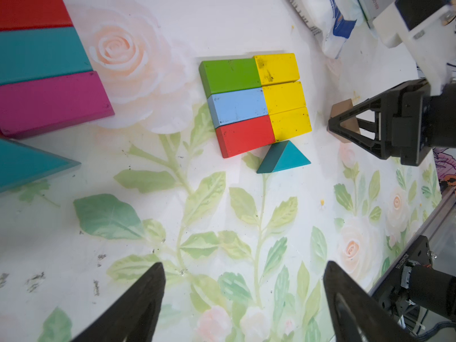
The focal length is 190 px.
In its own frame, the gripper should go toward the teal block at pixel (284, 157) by 4.0 cm right and 0.4 cm up.
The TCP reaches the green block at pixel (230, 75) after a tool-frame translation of 1.6 cm left, 7.7 cm up and 15.1 cm forward.
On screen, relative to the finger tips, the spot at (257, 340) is lower.
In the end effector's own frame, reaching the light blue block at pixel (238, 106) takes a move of 0.8 cm left, 5.0 cm up and 13.9 cm forward.
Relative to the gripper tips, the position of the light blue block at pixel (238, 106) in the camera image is higher.
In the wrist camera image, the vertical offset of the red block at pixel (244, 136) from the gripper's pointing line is 2.4 cm up.
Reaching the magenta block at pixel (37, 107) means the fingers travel 13.8 cm left, 6.3 cm up and 6.7 cm forward.
